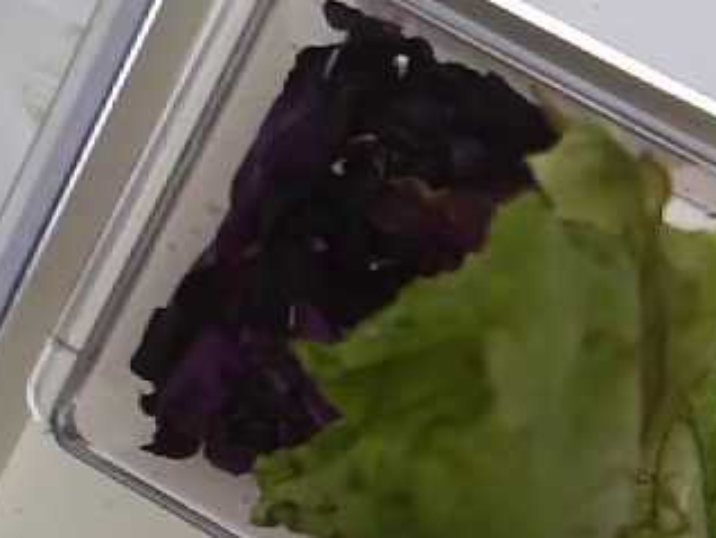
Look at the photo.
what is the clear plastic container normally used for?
it's normally used for holding or storing things like food.

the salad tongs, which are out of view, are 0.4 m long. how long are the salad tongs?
0.4 m

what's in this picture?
a clear plastic container with a pile of dark purple leafy pieces and a big green leaf that looks like lettuce.

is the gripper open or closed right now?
can't tell, no gripper in view

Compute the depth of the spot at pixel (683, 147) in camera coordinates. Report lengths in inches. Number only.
10.7

